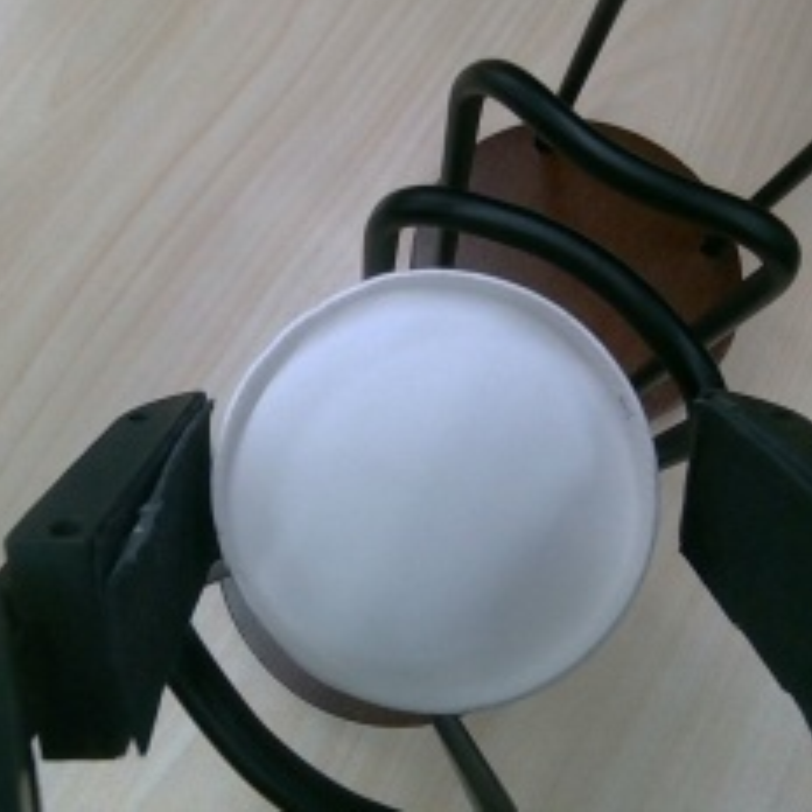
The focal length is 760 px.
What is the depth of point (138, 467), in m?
0.078
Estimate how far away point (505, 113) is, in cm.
26.8
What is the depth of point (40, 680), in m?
0.067
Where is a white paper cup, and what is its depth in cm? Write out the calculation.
Pixel: (435, 456)
Edge pixels: (320, 305), (552, 676)
Size in the image = sqrt((552 - 320)**2 + (676 - 305)**2) = 438 px
Real size ~ 4.8 cm
Depth = focal length * real size / size in the image = 760 * 4.8 / 438 = 8.3 cm
